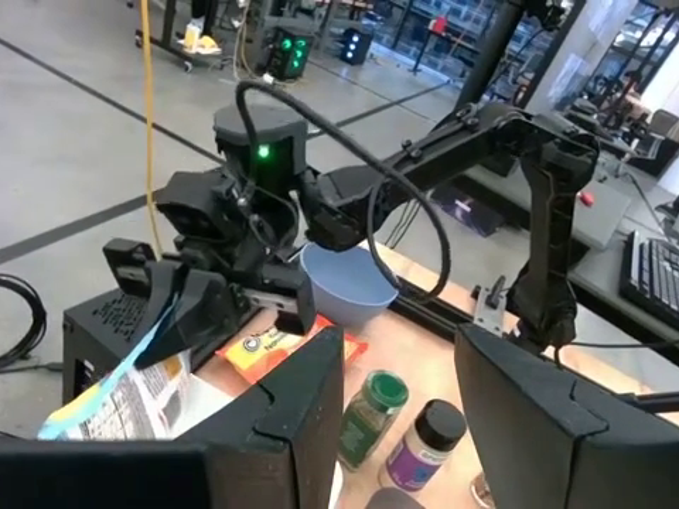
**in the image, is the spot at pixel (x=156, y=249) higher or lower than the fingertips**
Higher

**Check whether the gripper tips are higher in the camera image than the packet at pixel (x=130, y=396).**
Yes

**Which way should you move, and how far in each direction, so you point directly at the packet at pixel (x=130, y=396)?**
Left: 15.8 centimetres and down: 13.2 centimetres

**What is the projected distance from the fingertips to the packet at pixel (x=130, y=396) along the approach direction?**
~15.4 centimetres

